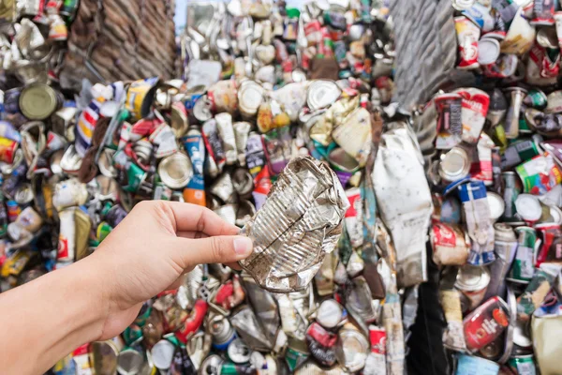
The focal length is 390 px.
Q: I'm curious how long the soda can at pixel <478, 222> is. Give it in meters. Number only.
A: 0.149
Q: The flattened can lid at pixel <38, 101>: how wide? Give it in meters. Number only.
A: 0.074
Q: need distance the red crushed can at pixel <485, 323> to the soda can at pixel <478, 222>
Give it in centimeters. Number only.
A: 17.6
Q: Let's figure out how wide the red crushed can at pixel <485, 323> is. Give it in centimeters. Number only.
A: 6.3
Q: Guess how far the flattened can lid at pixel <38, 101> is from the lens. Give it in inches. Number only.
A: 30.9
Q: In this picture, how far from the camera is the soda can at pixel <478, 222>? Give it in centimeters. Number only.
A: 68.6
